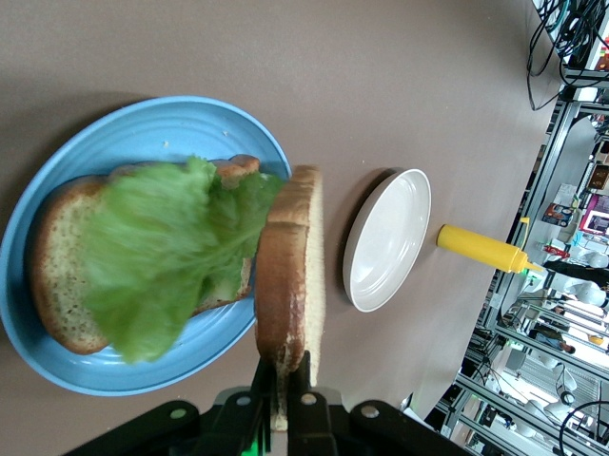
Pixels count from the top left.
the spot at pixel 269,286 or the spot at pixel 467,39 in front: spot at pixel 269,286
the spot at pixel 222,60 or the spot at pixel 106,120 in front: spot at pixel 106,120
the spot at pixel 24,19 or the spot at pixel 304,81 in front: spot at pixel 24,19
depth reading for the spot at pixel 323,64 (centimetres): 32.0
